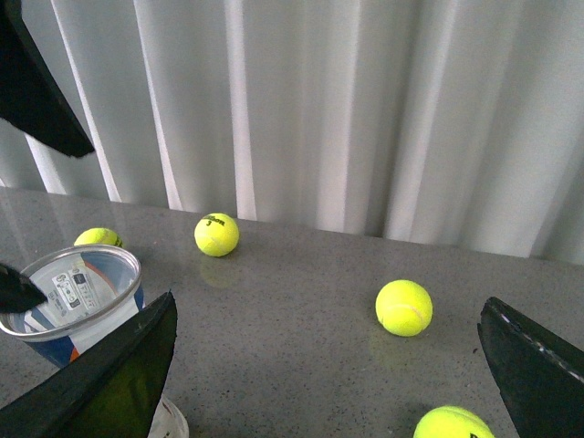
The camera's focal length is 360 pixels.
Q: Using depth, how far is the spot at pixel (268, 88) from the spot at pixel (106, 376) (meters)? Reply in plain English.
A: Best guess: 0.555 m.
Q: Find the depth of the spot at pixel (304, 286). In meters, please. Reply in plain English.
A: That's 0.535 m.
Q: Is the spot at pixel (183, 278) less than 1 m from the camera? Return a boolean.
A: True
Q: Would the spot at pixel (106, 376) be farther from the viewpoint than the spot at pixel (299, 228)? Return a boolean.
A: False
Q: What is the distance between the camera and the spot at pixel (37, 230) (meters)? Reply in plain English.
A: Depth: 0.660 m.
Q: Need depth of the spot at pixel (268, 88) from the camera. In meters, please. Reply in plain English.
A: 0.569 m.
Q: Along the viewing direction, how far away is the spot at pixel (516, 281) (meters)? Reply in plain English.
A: It's about 0.554 m away.
